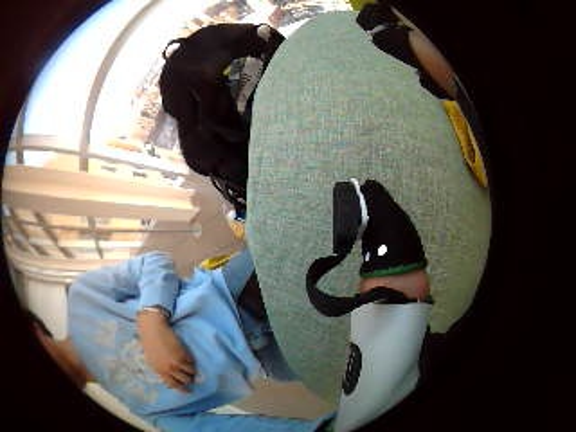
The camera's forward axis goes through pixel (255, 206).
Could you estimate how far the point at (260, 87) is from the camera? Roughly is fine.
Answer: about 17cm
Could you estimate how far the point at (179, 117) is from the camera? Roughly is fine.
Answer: about 35cm
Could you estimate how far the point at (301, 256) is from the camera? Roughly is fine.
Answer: about 12cm
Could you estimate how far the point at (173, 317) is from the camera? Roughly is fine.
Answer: about 21cm
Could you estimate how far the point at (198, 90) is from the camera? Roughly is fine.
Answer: about 27cm
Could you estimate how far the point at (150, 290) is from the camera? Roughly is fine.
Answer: about 23cm
